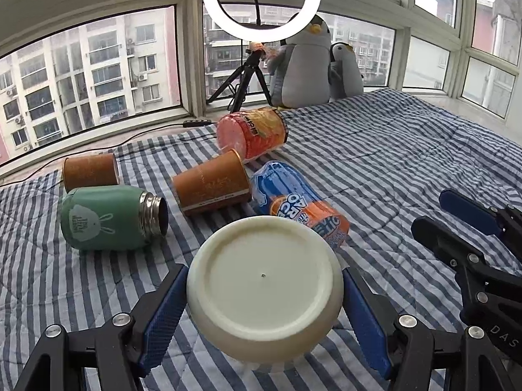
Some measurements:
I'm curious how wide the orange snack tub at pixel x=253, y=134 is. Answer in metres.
Maybe 0.079 m.
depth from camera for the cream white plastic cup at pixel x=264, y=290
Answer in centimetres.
Close to 10.5 cm.
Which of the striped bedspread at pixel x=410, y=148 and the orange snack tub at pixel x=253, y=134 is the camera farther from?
Looks like the striped bedspread.
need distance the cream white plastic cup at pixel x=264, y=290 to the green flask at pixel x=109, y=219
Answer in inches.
8.0 in
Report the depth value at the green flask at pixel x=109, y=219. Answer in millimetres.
Close to 230 mm.
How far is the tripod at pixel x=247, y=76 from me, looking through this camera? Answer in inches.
I'd say 22.0 in.
